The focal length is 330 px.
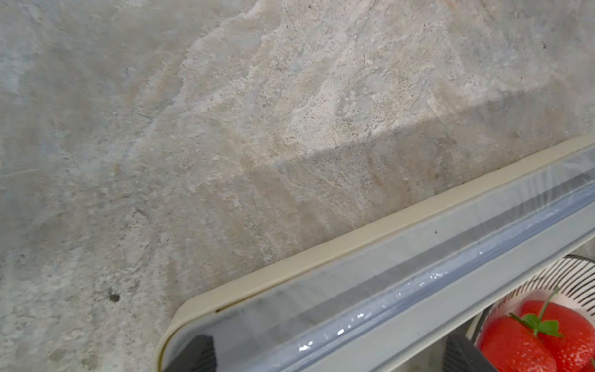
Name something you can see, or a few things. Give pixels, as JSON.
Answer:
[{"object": "cream box", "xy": [376, 224]}]

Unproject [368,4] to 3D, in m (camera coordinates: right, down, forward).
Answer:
(0.055, -0.129, 0.237)

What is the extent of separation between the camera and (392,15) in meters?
0.242

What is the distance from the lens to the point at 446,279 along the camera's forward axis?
15.2cm

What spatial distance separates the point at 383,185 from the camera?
220mm

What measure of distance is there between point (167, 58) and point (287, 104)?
72mm

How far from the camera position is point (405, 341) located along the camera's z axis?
5.60 inches

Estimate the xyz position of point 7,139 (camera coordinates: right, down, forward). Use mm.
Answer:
(-135, -22, 170)

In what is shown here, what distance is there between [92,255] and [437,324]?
0.164 m

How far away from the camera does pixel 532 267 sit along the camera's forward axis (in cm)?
16.6

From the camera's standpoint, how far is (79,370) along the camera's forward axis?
0.547ft

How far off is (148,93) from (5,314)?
11.2cm

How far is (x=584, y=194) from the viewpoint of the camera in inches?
7.35

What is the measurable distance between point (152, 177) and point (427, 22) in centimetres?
22.8

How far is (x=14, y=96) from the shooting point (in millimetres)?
172

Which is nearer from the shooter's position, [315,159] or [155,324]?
[155,324]

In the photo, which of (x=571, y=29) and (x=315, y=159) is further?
(x=571, y=29)

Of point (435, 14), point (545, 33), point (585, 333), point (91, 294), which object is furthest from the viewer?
point (545, 33)
